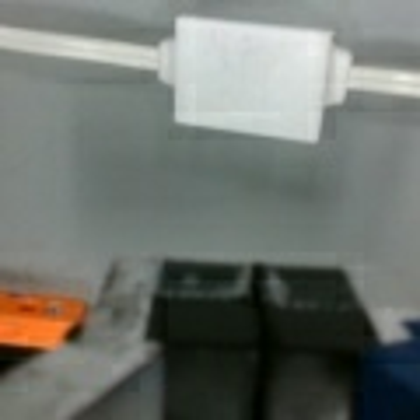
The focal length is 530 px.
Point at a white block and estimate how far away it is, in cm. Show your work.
Pixel: (243, 78)
Endpoints: (178, 70), (327, 88)
Span in pixels = √((327 − 178)² + (88 − 70)²) = 150 px
Actual span ≈ 4.2 cm
Distance = focal length × actual span / span in pixels = 530 × 4.2 / 150 = 14.8 cm
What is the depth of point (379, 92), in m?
0.165
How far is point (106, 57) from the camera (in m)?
0.165
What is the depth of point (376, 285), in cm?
20.5
